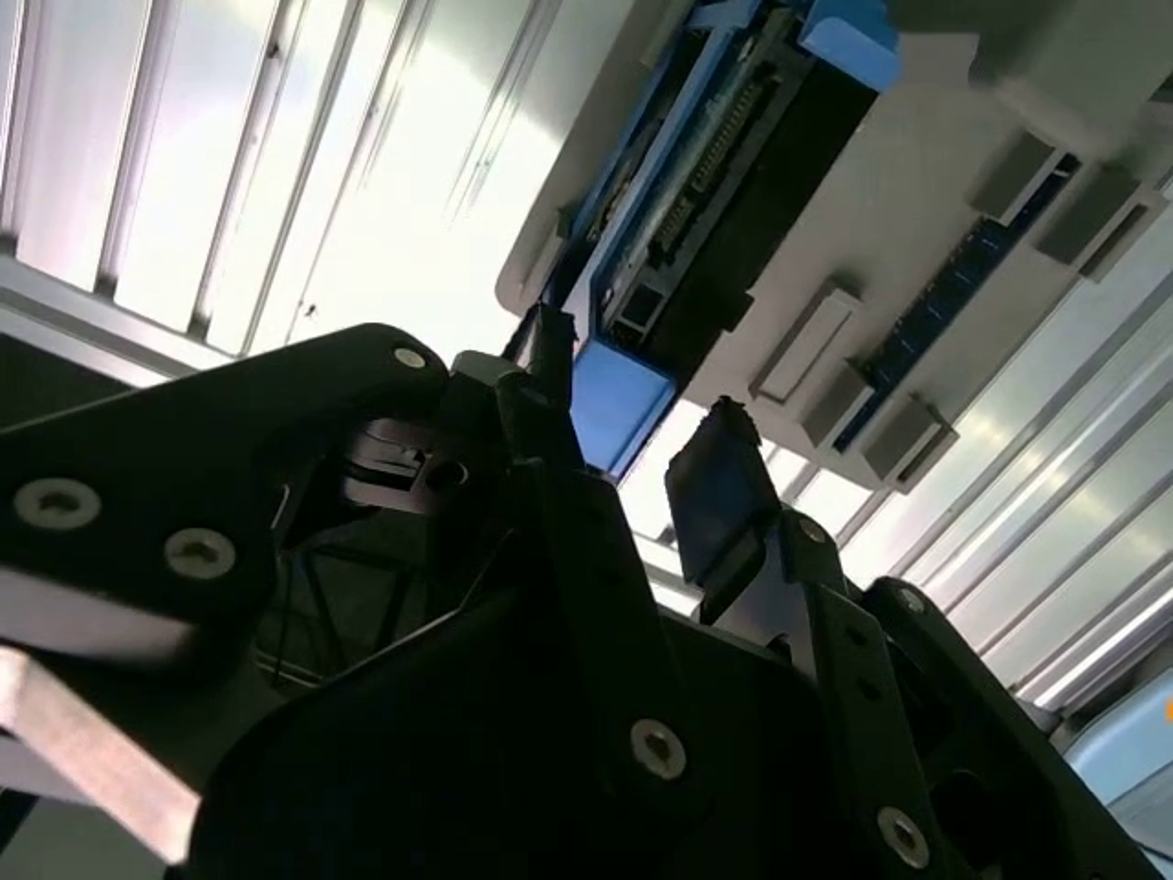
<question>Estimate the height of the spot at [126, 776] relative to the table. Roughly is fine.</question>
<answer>26 cm</answer>
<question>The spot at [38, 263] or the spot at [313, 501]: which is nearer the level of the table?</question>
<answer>The spot at [38, 263]</answer>
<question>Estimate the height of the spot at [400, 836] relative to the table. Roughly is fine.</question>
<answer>26 cm</answer>
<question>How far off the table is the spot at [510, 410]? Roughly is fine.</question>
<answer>20 cm</answer>
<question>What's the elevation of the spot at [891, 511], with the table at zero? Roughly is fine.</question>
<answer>0 cm</answer>
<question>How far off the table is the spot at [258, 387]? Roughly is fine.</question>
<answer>22 cm</answer>
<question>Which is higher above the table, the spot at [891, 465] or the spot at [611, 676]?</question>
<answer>The spot at [611, 676]</answer>
